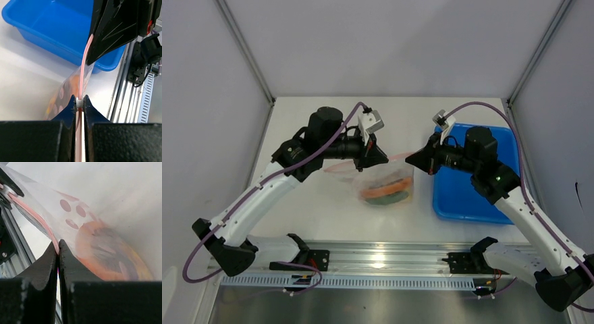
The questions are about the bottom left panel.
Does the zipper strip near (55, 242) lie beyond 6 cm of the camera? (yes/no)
Yes.

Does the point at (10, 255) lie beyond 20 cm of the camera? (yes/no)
Yes.

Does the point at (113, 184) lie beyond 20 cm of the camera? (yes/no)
Yes.

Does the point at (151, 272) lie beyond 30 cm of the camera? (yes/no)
Yes.

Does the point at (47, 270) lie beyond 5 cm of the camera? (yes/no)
Yes.

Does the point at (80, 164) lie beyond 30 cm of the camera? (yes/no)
Yes.

